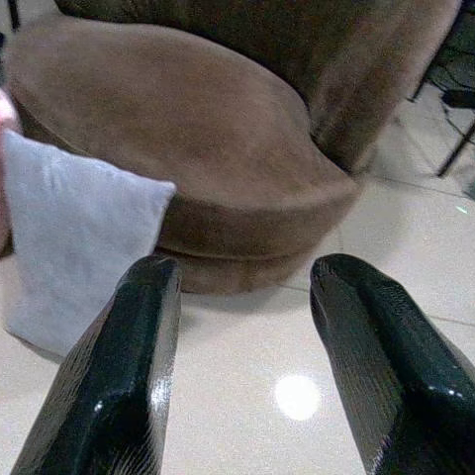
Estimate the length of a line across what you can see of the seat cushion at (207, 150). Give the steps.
Real size: about 79.3 cm
Opposite edges: (47, 17), (316, 242)
Size in pixels = sqrt((316 - 47)^2 + (242 - 17)^2) = 351 px
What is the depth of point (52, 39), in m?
0.831
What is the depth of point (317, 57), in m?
0.850
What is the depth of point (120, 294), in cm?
7.5
